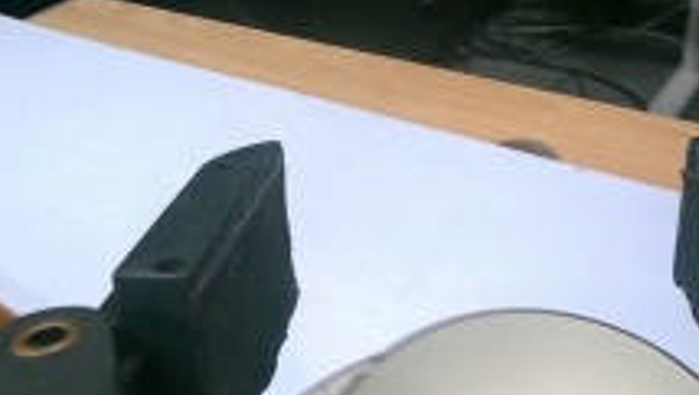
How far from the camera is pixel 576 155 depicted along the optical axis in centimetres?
41.3

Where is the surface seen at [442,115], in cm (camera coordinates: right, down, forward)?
(6.3, -5.5, 46.9)

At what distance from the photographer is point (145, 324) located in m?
0.071

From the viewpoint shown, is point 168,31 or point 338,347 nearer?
point 338,347

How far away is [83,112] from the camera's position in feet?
1.674

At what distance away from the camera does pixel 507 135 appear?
44.0 cm

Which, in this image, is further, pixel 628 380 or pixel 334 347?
pixel 334 347

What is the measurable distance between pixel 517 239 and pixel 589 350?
0.454ft

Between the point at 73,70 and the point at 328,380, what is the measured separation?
0.408 meters

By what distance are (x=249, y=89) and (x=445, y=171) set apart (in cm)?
17.3

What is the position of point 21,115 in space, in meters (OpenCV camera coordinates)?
(-0.228, -0.058, 0.520)

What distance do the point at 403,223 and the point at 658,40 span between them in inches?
67.38

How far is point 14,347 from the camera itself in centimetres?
6.7

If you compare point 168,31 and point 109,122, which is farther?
point 168,31

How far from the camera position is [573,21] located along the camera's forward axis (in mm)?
1801

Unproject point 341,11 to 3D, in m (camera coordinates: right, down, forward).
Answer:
(-0.016, -0.450, 1.699)

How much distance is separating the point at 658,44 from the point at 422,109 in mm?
1573

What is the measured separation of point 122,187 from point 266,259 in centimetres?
36.2

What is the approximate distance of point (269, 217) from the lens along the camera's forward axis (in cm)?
9.0

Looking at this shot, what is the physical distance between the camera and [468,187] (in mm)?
377

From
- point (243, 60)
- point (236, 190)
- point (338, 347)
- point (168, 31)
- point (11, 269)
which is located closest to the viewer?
point (236, 190)

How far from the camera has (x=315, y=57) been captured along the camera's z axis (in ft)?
1.846

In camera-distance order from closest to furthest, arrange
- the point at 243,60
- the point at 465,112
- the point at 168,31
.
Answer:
the point at 465,112
the point at 243,60
the point at 168,31
